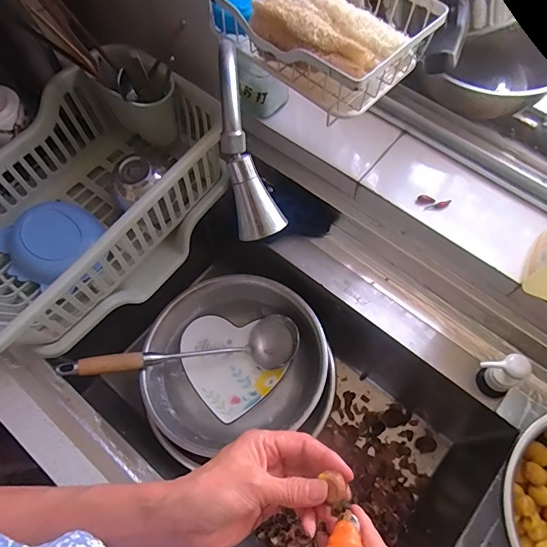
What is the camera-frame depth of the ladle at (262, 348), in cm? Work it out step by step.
Opposite edges: (61, 376), (294, 323)
Real span across the line of sight ≈ 37.3 cm
Apparent span = √((294 − 61)² + (376 − 323)²) = 239 px
Focal length ≈ 420 px
Depth = focal length × real span ÷ apparent span = 420 × 37.3 ÷ 239 = 65.5 cm
